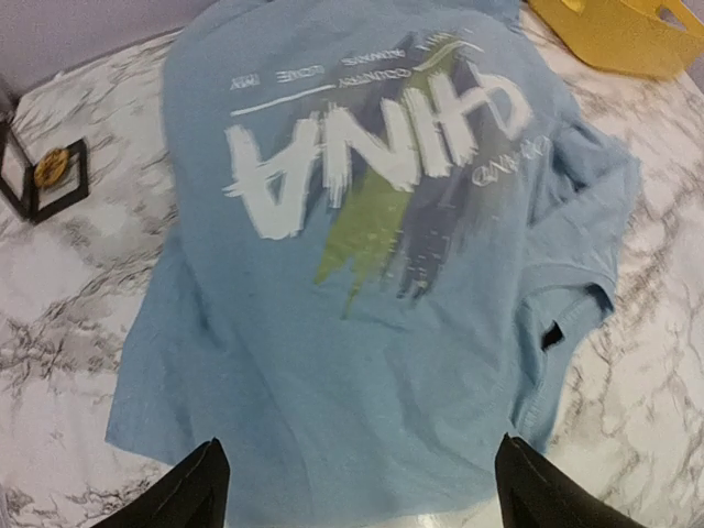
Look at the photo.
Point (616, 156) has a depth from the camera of 33.3 centimeters.
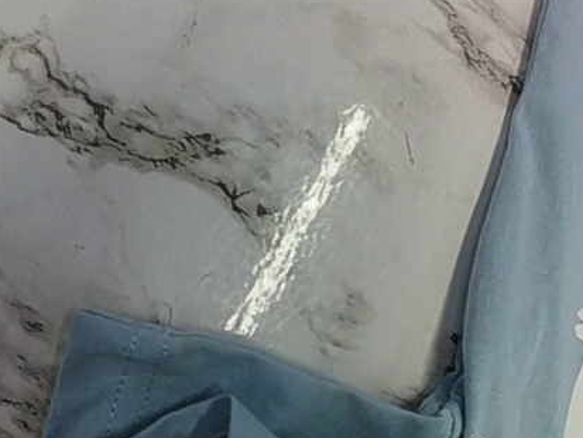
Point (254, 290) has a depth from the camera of 11.3 centimeters.
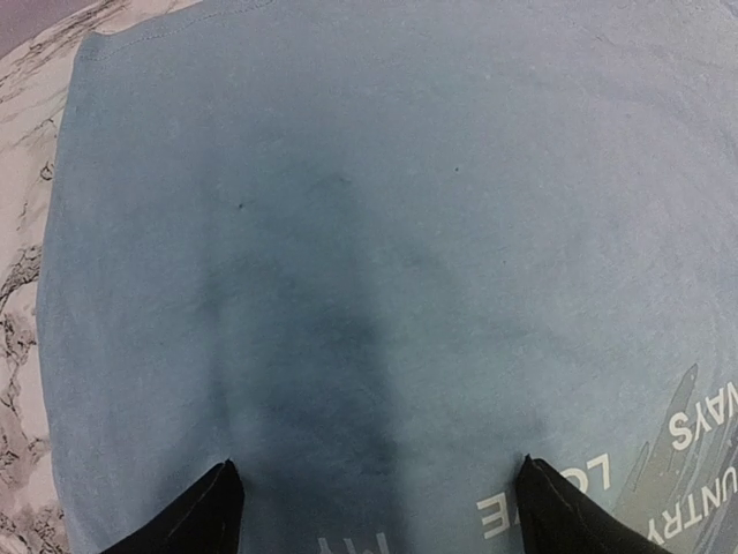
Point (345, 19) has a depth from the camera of 14.1 centimeters.
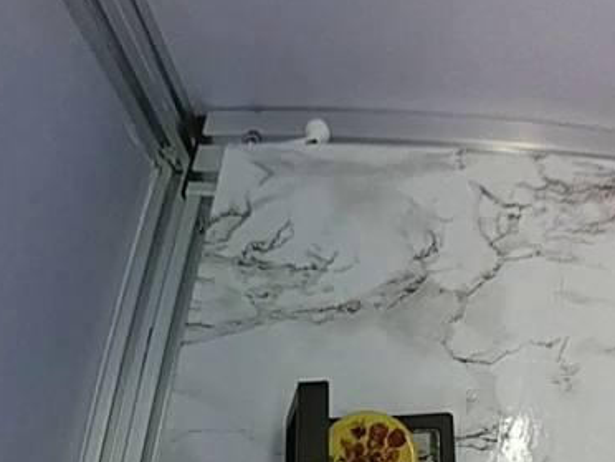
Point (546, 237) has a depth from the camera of 28.1 centimeters.
